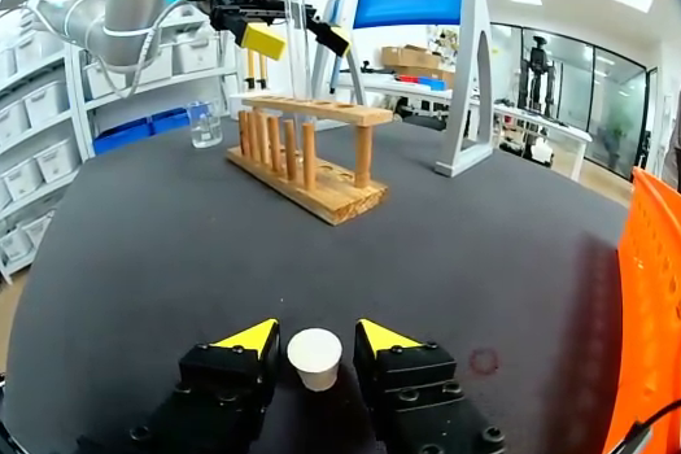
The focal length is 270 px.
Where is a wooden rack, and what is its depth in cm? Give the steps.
Position in the image: (335, 192)
Endpoints: (302, 205), (318, 101)
Size in the image = √((318 - 302)² + (205 - 101)²) = 105 px
Physical size ≈ 9.7 cm
Distance = focal length · physical size / size in the image = 270 · 9.7 / 105 = 24.9 cm
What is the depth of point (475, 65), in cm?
24.8
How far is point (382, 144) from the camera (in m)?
0.413
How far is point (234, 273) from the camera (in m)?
0.177
